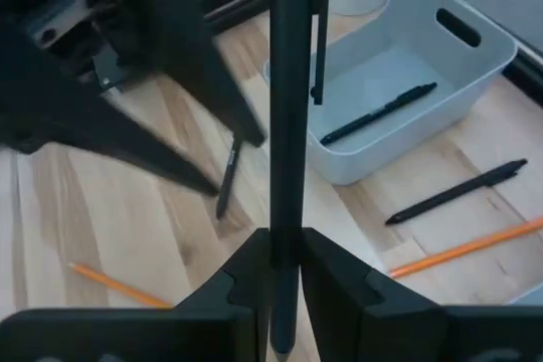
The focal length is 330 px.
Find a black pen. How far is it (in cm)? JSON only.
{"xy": [504, 172], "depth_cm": 30.5}
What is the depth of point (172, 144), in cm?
40.8
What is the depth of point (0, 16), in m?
0.092
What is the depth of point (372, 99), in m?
0.375
